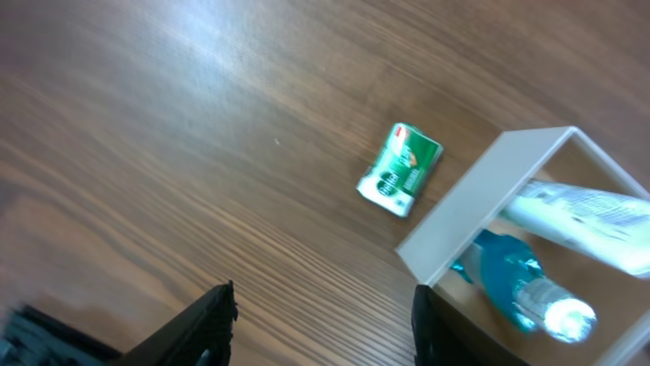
lateral delta fingertips to the blue bottle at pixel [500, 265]
=> Right: 14.5 centimetres
find the forward offset of the blue bottle from the fingertips along the gripper's axis
=> 14.4 centimetres
